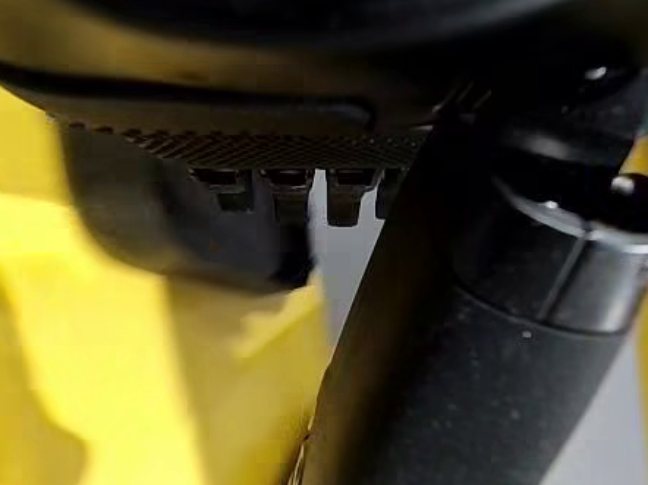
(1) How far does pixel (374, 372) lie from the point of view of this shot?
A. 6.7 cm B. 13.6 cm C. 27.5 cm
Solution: A.
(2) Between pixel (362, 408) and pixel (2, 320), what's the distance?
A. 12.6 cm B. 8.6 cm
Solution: A.
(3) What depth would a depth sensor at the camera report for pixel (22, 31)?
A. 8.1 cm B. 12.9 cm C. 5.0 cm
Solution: C.
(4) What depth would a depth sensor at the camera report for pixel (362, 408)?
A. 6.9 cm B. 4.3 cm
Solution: A.
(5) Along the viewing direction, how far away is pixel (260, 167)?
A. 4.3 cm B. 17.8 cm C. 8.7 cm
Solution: C.
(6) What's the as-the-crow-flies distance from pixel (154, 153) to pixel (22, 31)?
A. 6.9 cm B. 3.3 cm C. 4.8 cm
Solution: B.
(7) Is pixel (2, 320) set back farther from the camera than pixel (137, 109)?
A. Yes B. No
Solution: A.
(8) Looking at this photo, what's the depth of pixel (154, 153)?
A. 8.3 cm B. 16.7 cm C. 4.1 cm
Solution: A.
